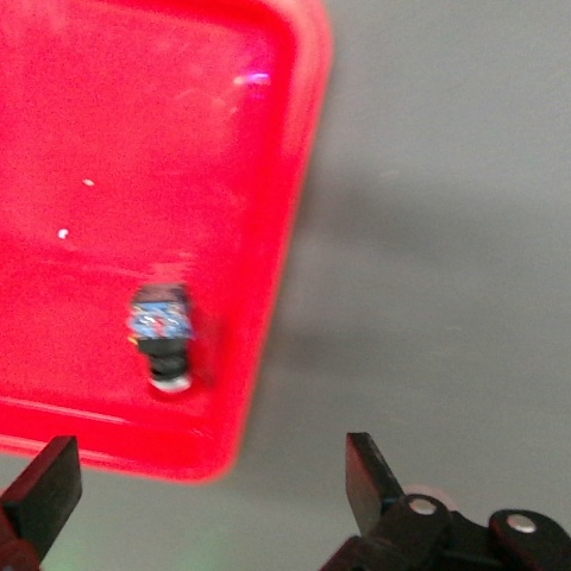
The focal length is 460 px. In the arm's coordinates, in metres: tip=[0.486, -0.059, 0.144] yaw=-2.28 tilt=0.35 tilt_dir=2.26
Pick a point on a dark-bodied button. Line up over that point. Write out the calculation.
Dark-bodied button: at (162, 332)
Spot straight below the gripper: (241, 293)
Error right in the picture ≈ -0.048 m
Error up in the picture ≈ -0.018 m
Picture right, in the arm's axes = (cos(yaw), sin(yaw)) = (cos(-2.28), sin(-2.28)) = (-0.651, -0.759)
Picture up, in the arm's axes = (-sin(yaw), cos(yaw)) = (0.759, -0.651)
Move = error right × picture right + error up × picture up = -0.048 × (-0.651, -0.759) + (-0.018) × (0.759, -0.651) = (0.018, 0.048) m
New position = tip + move = (0.486, -0.059) + (0.018, 0.048) = (0.504, -0.011) m
Length of the move = √(0.018² + 0.048²) = 0.051 m
Already lined up (within 0.02 m)? 0.051 ≥ 0.02, so no
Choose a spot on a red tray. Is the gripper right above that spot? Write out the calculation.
Red tray: at (37, 144)
Spot straight below the gripper: (241, 293)
Error right in the picture ≈ -0.116 m
Error up in the picture ≈ 0.093 m
Picture right, in the arm's axes = (cos(yaw), sin(yaw)) = (cos(-2.28), sin(-2.28)) = (-0.651, -0.759)
Picture up, in the arm's axes = (-sin(yaw), cos(yaw)) = (0.759, -0.651)
Move = error right × picture right + error up × picture up = -0.116 × (-0.651, -0.759) + 0.093 × (0.759, -0.651) = (0.146, 0.028) m
New position = tip + move = (0.486, -0.059) + (0.146, 0.028) = (0.632, -0.031) m
Length of the move = √(0.146² + 0.028²) = 0.149 m
Lined up (within 0.02 m)? 0.149 ≥ 0.02, so no
